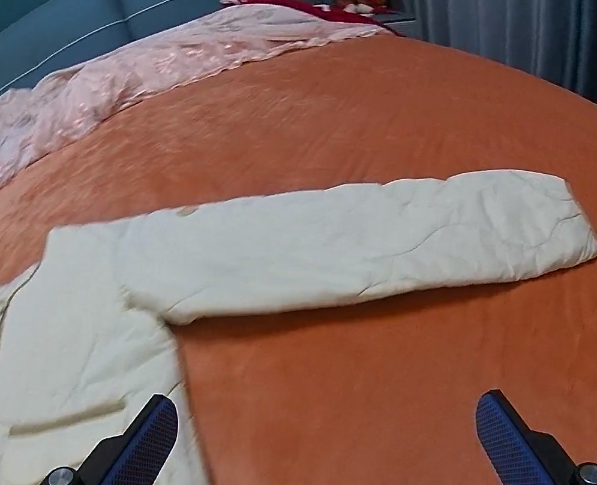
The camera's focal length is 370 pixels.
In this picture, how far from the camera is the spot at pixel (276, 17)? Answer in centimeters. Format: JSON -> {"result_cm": 122.4}
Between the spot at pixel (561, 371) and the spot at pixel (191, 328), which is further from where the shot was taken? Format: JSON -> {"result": "spot at pixel (191, 328)"}
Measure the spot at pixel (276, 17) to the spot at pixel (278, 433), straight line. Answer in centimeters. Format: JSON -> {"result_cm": 140.5}
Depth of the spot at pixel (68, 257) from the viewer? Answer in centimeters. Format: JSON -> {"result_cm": 42.3}
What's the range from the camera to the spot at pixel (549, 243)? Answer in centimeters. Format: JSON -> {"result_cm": 27.7}
